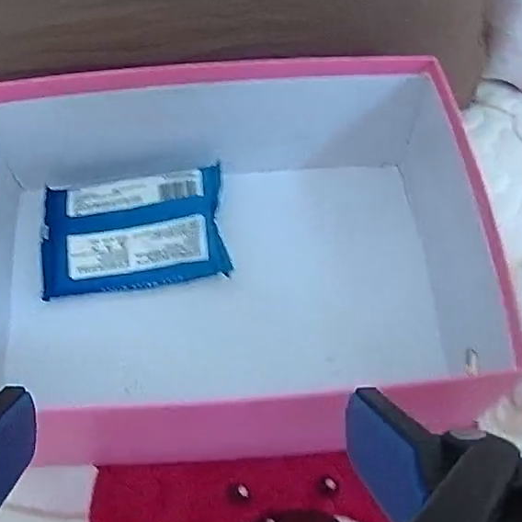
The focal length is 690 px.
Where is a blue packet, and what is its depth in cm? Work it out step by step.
Location: (134, 245)
Edge pixels: (41, 247), (215, 221)
Size in the image = √((215 − 41)² + (247 − 221)²) = 176 px
Real size ≈ 11.5 cm
Depth = focal length × real size / size in the image = 690 × 11.5 / 176 = 45.1 cm
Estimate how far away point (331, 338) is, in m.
0.415
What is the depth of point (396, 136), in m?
0.450
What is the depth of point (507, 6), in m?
0.454
